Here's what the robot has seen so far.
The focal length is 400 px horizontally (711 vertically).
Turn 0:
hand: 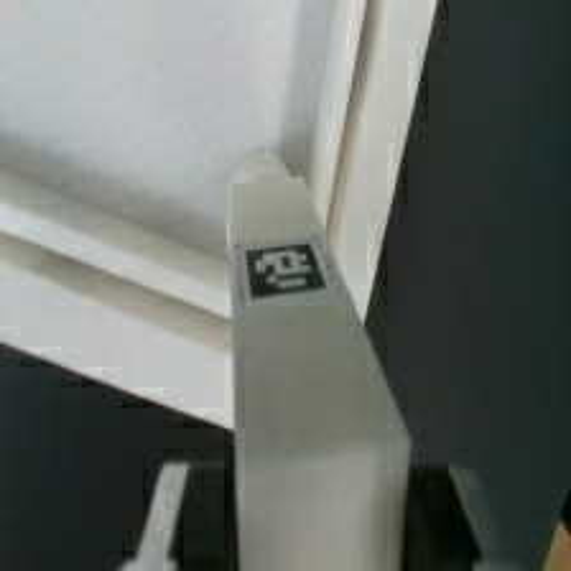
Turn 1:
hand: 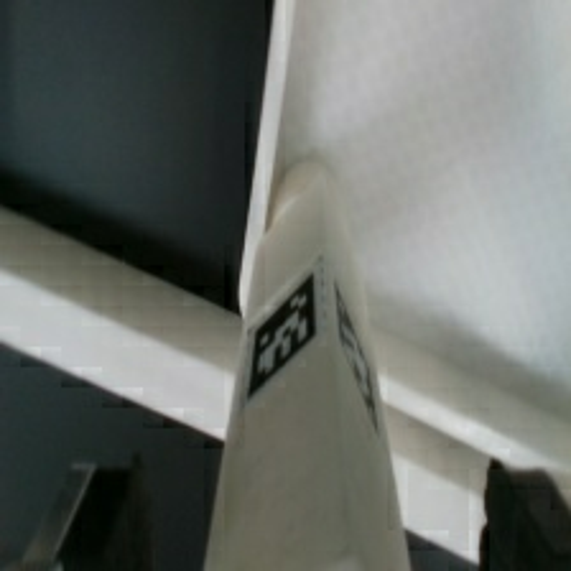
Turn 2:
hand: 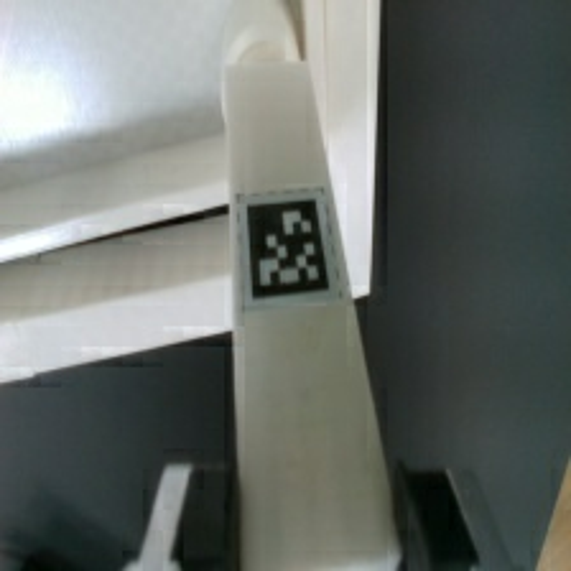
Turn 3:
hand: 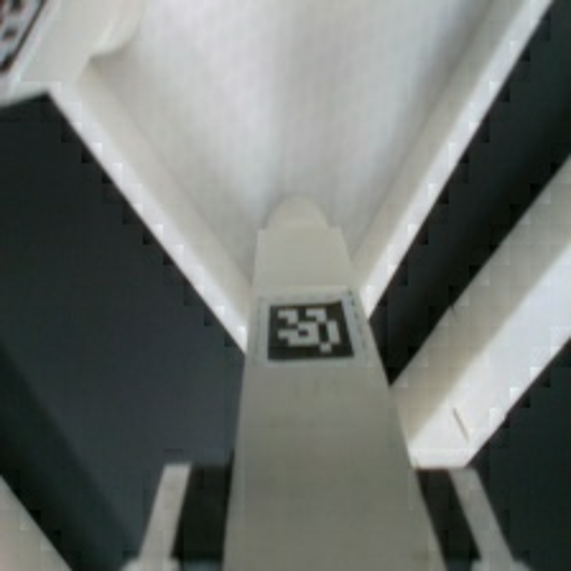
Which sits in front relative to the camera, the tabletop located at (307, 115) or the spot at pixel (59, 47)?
The spot at pixel (59, 47)

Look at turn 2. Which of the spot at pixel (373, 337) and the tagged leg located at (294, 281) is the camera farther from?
The spot at pixel (373, 337)

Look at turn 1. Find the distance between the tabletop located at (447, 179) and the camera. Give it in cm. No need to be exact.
17 cm

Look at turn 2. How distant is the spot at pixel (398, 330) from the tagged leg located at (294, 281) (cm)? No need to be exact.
18 cm

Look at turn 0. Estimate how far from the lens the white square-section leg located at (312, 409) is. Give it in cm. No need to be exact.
8 cm

